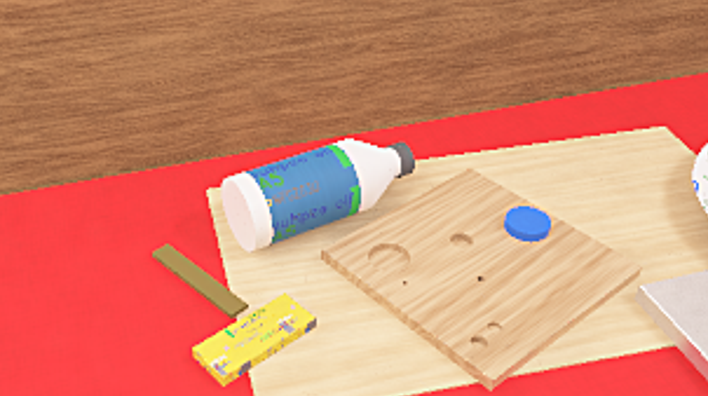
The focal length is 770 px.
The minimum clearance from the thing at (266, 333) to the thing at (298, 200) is 0.050 meters.
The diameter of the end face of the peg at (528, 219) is 0.037 meters.
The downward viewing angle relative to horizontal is 37 degrees.
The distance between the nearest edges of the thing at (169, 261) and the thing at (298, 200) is 0.040 meters.
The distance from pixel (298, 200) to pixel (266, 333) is 0.118 meters.
